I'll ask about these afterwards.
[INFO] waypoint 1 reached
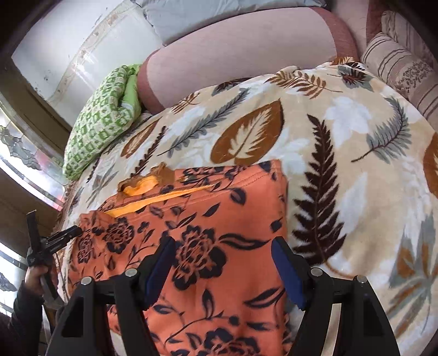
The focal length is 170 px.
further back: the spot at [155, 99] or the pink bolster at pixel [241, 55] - The spot at [155, 99].
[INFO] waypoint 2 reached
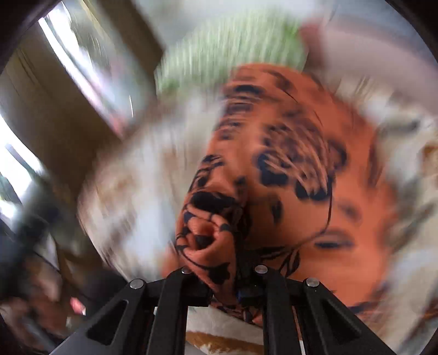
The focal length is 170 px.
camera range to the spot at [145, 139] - 15.7 inches.
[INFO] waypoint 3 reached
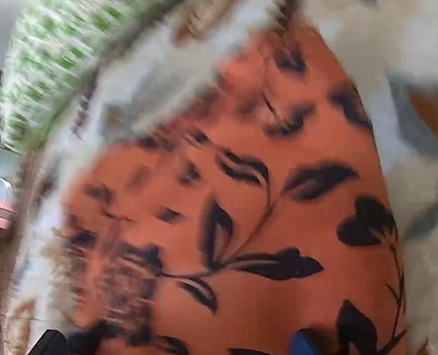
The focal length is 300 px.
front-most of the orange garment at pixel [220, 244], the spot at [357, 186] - The spot at [357, 186].
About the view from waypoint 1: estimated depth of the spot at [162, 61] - 16.1 inches.
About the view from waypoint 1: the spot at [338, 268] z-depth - 4.4 inches.
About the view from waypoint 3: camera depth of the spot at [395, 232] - 4.2 inches.
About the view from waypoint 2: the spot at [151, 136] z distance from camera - 15.4 inches.
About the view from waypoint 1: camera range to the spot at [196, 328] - 4.7 inches.
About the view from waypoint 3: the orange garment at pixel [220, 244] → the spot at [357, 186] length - 2.8 inches.
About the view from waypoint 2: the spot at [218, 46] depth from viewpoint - 13.6 inches.
